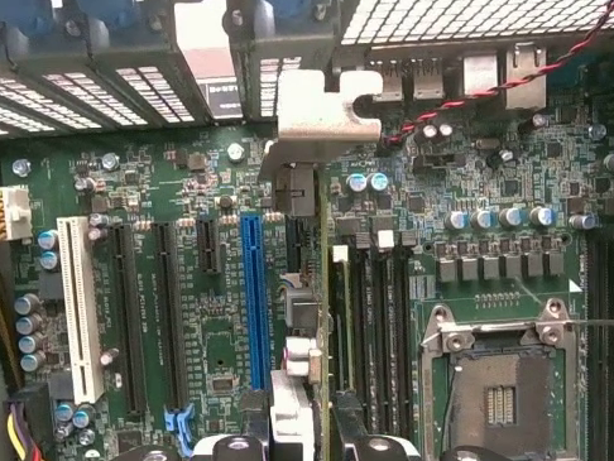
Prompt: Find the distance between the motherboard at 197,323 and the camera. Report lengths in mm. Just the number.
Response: 233

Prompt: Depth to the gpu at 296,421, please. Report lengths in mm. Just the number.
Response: 127

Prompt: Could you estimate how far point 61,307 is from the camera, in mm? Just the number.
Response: 227

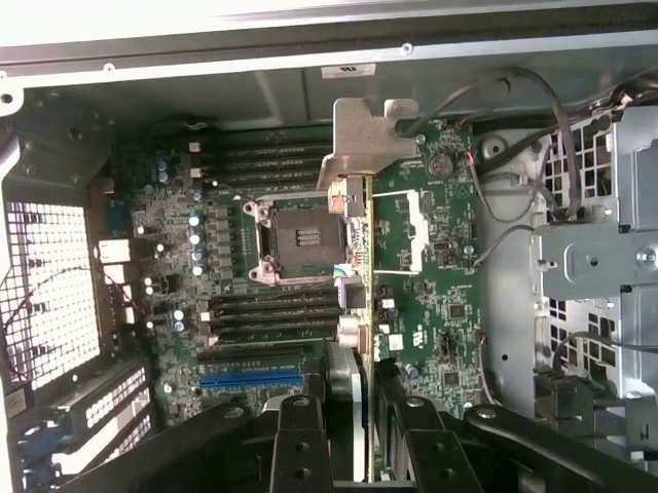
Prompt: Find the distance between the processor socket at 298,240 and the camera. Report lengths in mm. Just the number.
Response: 337

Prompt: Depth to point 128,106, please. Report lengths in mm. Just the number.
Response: 260

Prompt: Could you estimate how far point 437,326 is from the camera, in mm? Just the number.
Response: 345

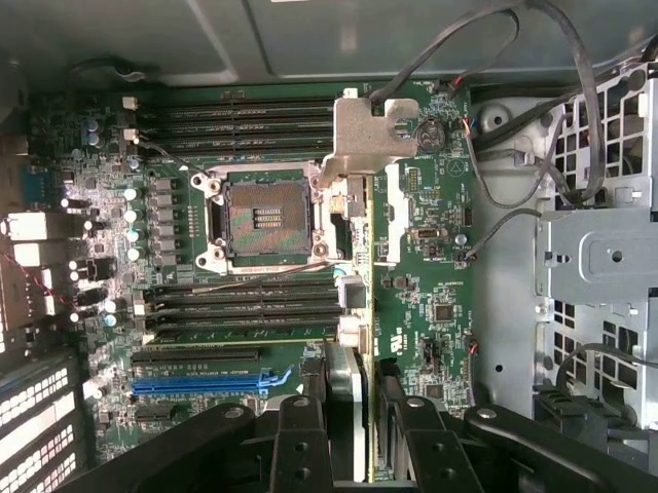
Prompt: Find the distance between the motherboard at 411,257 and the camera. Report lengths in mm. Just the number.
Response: 285

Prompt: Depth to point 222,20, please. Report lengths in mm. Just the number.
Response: 193

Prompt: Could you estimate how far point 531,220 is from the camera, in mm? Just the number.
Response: 300

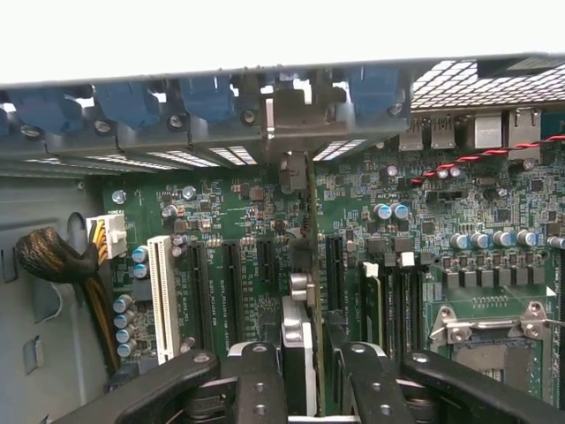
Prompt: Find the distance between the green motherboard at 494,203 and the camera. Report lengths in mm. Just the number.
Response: 208

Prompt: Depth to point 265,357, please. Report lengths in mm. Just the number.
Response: 104

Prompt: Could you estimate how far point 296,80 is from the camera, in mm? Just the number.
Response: 94

